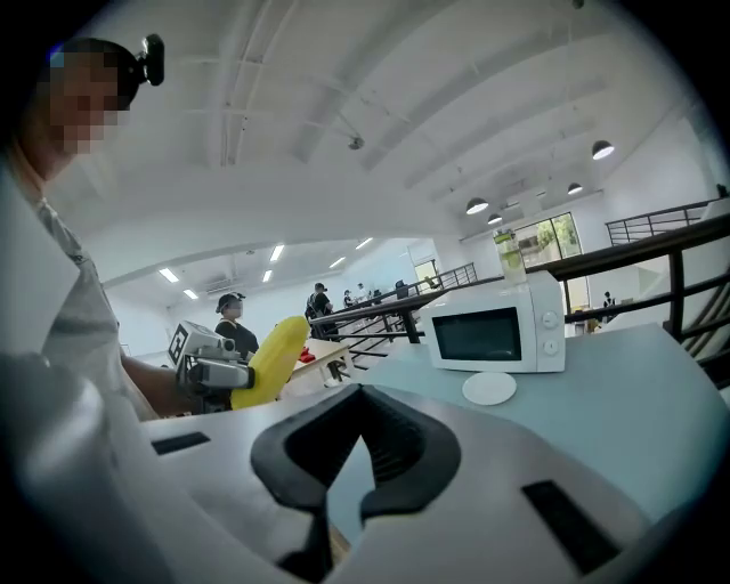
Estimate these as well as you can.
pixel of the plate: (489, 388)
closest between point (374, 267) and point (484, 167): point (484, 167)
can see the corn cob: true
